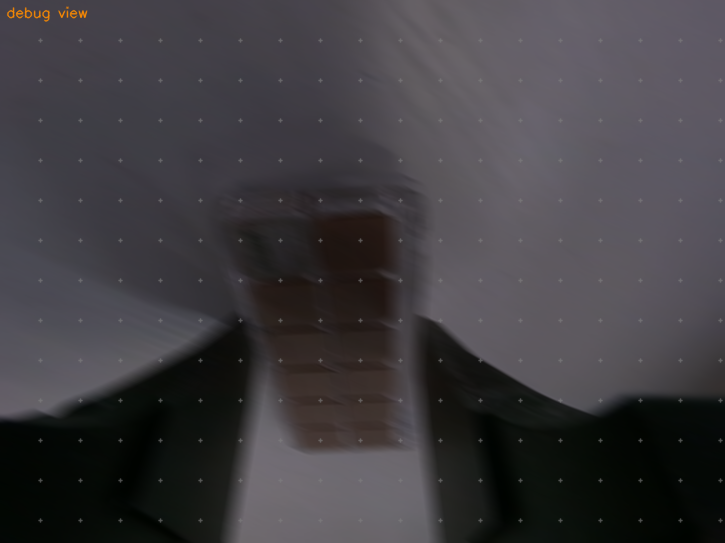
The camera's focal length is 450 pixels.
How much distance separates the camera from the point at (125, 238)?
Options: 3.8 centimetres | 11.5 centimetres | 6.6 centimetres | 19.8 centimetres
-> 11.5 centimetres
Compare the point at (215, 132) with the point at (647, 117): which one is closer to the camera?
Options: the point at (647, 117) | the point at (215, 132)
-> the point at (215, 132)
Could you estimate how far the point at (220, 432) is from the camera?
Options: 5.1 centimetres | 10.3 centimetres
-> 10.3 centimetres
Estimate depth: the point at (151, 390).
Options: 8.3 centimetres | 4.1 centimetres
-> 8.3 centimetres
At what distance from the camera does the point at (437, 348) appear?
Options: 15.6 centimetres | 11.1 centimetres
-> 11.1 centimetres
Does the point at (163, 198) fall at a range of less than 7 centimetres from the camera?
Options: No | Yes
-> No
